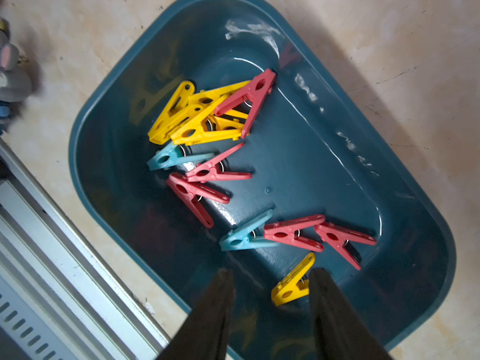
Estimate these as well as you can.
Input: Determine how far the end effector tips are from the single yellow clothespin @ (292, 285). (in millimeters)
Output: The single yellow clothespin @ (292, 285) is 122 mm away.
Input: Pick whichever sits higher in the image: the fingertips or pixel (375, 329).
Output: In the image, the fingertips appear higher than pixel (375, 329).
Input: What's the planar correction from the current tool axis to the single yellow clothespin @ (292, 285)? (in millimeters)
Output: To line the gripper up with the single yellow clothespin @ (292, 285) in its own frame, it should move 23 mm right and 96 mm down.
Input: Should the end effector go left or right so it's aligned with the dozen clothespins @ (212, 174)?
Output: Confirmed: left.
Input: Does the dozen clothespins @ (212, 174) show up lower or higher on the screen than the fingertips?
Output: The dozen clothespins @ (212, 174) is higher in the picture.
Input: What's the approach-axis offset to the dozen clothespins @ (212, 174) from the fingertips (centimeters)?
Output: About 10.3 cm, forward only.
